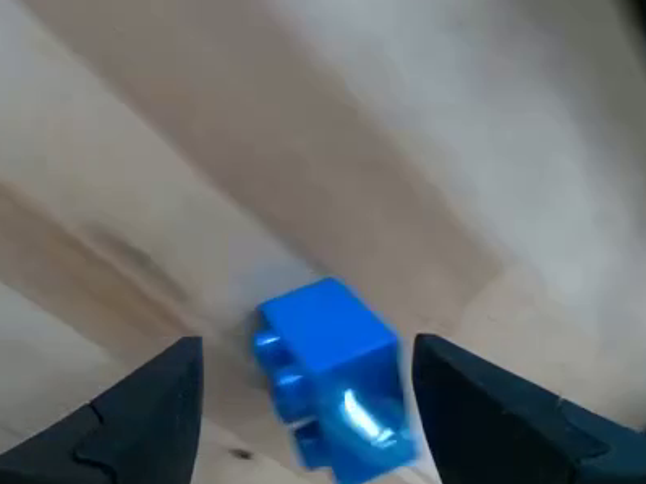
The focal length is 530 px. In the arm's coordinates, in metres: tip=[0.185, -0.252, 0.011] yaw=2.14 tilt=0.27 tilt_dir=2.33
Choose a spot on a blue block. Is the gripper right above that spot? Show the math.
Blue block: at (324, 347)
Spot straight below the gripper: (311, 356)
Error right in the picture ≈ 0.002 m
Error up in the picture ≈ 0.003 m
Picture right, in the arm's axes = (cos(yaw), sin(yaw)) = (cos(2.14), sin(2.14)) = (-0.539, 0.842)
Picture up, in the arm's axes = (-sin(yaw), cos(yaw)) = (-0.842, -0.539)
Move = error right × picture right + error up × picture up = 0.002 × (-0.539, 0.842) + 0.003 × (-0.842, -0.539) = (-0.004, 0.000) m
Target = tip + move = (0.185, -0.252) + (-0.004, 0.000) = (0.181, -0.252) m
Distance to move = √((-0.004)² + 0.000²) = 0.004 m
Lined up (within 0.02 m)? 0.004 < 0.02, so yes
